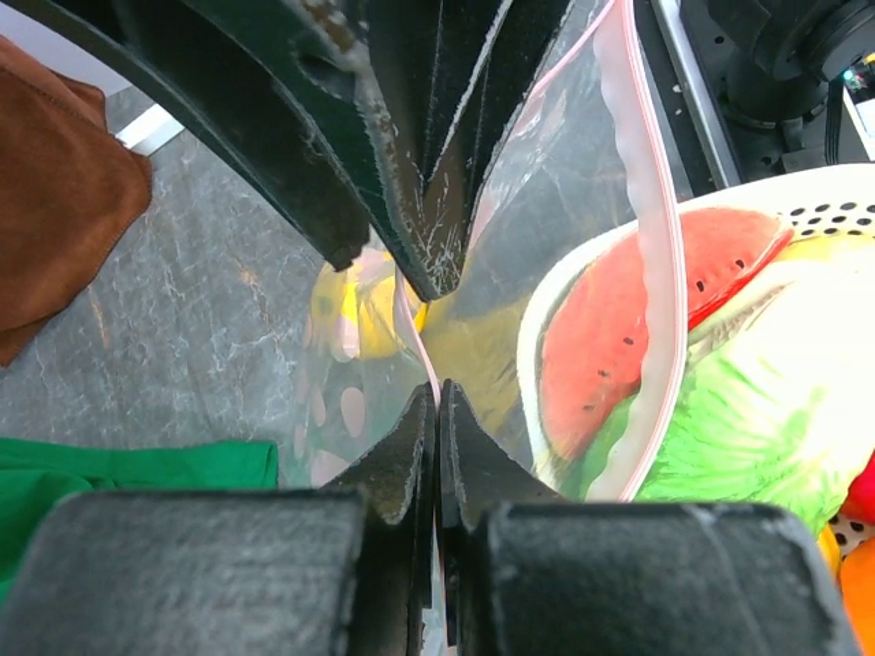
Does the direction the gripper faces take it within 5 centimetres of the watermelon slice located at (594, 347)? Return a boolean. False
Is the white basket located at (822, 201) positioned less than 10 centimetres from the arm's fingertips? Return a boolean. False
What is the depth gap between the gripper fingertips and the watermelon slice located at (594, 347), along the approach direction only? 8.8 centimetres.
